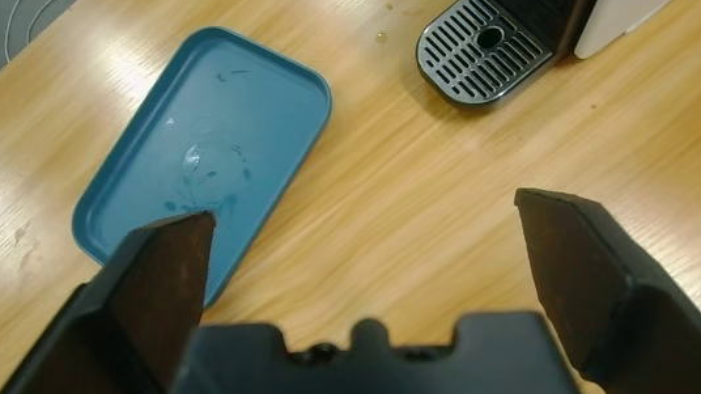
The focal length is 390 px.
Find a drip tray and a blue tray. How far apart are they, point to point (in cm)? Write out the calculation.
Drip tray: pixel (478, 54), depth ≈ 29.1 cm
Blue tray: pixel (230, 119), depth ≈ 35.2 cm
Difference across the image ≈ 20.9 cm
Depth difference = 35.2 − 29.1 = 6.1 cm
Distance = √(difference across the image² + depth difference²) = √(20.9² + 6.1²) = 21.8 cm
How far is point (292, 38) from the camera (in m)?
0.355
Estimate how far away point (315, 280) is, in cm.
31.1
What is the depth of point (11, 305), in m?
0.368
